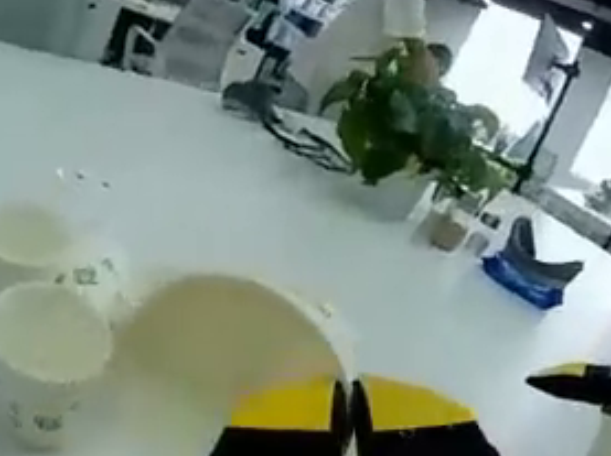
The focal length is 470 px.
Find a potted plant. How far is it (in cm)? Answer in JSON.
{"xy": [409, 137], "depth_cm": 84.1}
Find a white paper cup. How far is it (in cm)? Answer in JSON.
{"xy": [51, 342], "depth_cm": 19.9}
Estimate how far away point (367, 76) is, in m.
0.902
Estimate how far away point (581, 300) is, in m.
0.944
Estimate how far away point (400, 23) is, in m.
1.644
